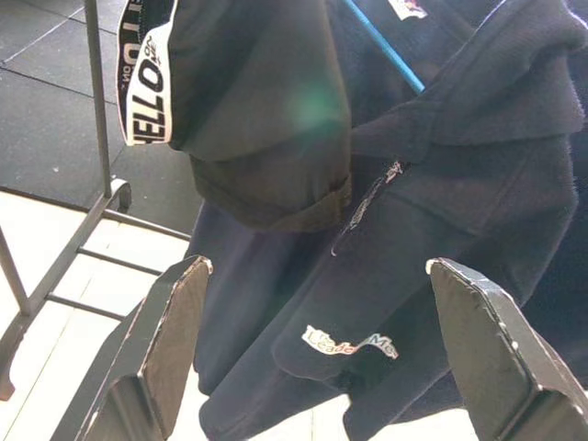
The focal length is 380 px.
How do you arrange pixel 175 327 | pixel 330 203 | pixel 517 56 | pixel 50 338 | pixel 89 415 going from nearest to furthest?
pixel 89 415, pixel 175 327, pixel 517 56, pixel 330 203, pixel 50 338

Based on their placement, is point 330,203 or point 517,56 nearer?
point 517,56

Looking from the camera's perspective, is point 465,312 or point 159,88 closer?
point 465,312

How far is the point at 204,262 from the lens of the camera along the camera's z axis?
0.362 ft

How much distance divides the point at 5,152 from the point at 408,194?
3.702 ft

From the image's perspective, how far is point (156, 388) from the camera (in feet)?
0.241

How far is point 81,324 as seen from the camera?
769mm

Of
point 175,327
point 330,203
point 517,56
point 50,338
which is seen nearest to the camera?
point 175,327

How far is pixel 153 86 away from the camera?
0.214 metres

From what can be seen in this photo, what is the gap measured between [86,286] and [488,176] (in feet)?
2.807

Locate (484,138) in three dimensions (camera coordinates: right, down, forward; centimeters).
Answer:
(9.5, -4.1, 18.7)

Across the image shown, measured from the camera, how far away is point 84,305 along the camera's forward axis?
31.09 inches

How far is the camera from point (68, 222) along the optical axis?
899 mm

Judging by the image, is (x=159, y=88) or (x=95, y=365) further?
(x=159, y=88)

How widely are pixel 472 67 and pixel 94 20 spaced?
597 millimetres

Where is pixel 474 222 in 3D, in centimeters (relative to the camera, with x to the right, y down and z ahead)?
(9.5, 0.2, 19.9)

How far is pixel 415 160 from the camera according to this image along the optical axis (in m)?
0.214

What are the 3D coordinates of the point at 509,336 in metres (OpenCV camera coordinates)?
(0.043, 0.024, 0.075)

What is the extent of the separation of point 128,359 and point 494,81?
19.0 centimetres

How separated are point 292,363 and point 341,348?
1.81 inches

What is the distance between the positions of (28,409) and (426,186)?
0.792m

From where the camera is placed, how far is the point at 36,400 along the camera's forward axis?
66.9 centimetres

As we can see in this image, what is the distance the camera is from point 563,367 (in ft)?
0.226
